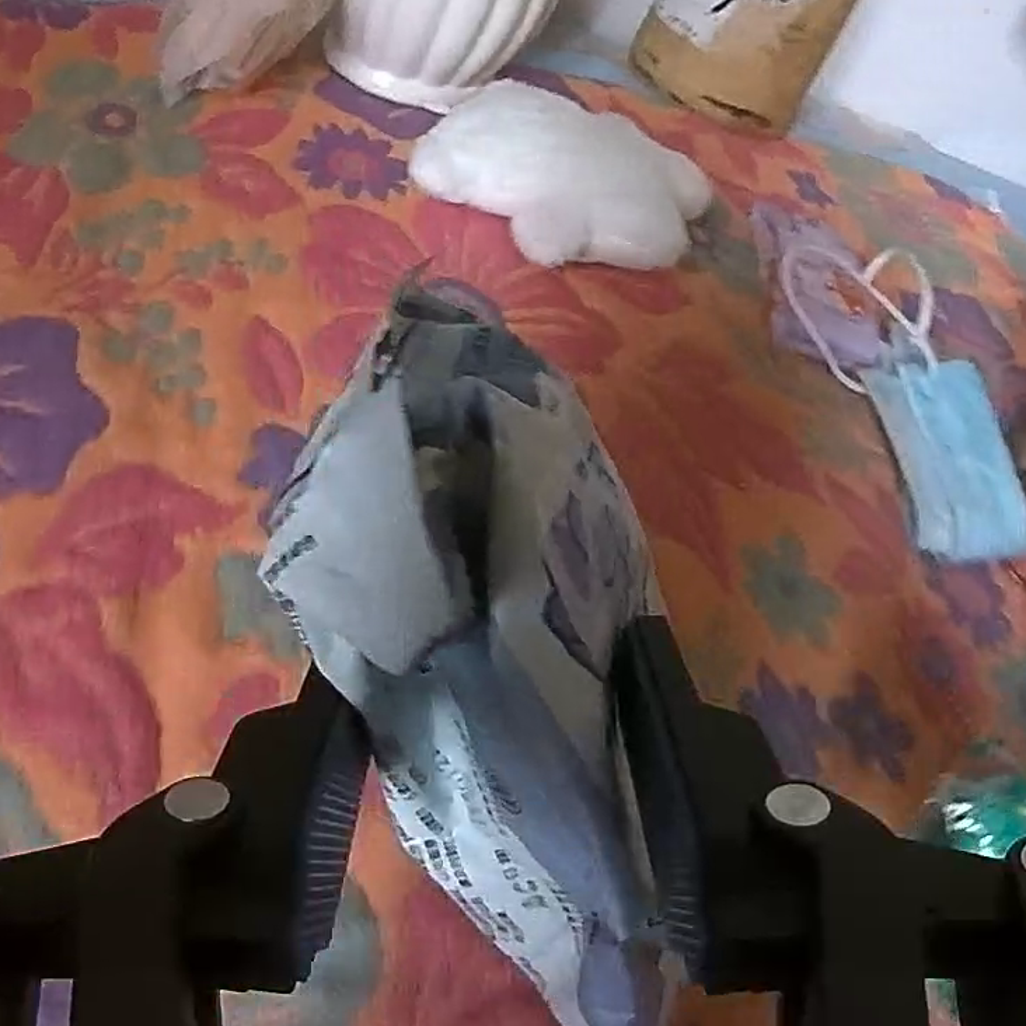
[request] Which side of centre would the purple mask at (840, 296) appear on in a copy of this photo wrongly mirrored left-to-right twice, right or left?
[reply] Right
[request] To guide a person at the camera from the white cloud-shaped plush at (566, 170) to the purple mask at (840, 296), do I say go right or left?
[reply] Right
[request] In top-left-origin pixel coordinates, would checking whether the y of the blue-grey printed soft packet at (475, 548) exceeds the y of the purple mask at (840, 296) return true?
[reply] Yes
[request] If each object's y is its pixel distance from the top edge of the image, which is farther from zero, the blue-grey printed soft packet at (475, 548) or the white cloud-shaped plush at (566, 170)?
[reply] The blue-grey printed soft packet
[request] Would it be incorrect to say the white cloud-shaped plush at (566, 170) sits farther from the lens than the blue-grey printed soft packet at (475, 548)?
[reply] No
